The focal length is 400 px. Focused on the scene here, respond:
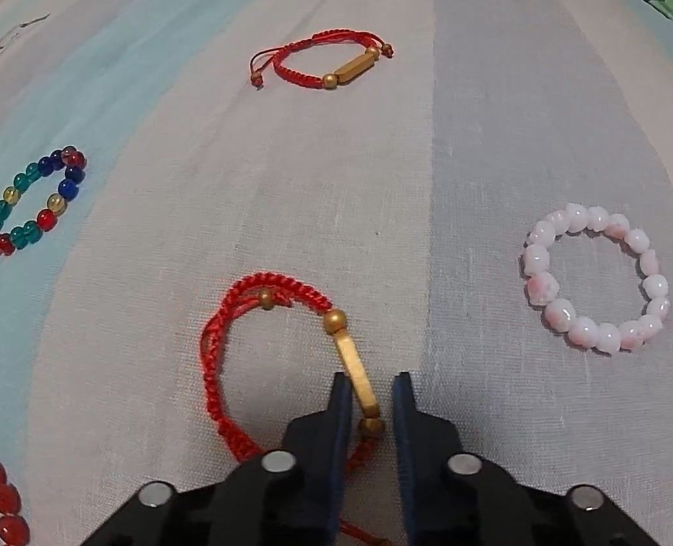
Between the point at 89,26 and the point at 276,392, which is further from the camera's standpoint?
the point at 89,26

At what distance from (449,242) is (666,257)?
115 millimetres

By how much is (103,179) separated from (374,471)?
0.173 m

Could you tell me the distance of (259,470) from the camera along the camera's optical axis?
7.3 cm

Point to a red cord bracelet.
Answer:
[235,334]

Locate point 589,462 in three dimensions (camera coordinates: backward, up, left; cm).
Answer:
(-10.6, -6.6, -8.7)

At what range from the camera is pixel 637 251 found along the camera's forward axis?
141mm

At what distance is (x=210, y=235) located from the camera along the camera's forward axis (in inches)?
5.86

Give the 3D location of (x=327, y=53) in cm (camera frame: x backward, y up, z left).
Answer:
(-21.0, 13.0, 0.8)

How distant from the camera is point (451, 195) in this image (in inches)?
6.16

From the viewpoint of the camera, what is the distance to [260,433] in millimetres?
115

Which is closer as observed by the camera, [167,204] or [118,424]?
[118,424]

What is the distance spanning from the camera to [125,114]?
7.56 inches

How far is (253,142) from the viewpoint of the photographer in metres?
0.172

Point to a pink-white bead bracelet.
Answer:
[598,278]

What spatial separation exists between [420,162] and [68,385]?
6.67 inches

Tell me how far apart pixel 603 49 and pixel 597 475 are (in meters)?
0.337

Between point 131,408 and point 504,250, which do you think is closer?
point 131,408

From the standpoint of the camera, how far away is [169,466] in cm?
11.0
